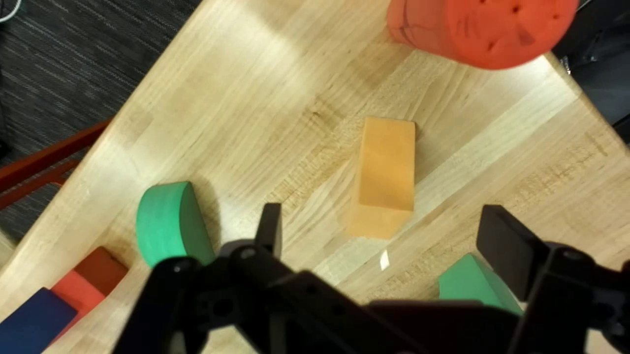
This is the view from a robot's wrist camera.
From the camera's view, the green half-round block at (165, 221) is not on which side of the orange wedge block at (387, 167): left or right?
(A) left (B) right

B

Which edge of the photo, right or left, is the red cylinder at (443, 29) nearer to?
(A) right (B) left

A

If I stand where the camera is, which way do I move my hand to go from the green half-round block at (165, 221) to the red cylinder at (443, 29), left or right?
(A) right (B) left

A

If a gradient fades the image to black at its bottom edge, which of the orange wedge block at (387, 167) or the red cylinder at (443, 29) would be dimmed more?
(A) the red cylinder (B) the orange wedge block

B

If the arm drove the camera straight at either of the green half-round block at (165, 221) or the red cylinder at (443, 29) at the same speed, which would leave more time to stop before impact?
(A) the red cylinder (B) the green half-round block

B

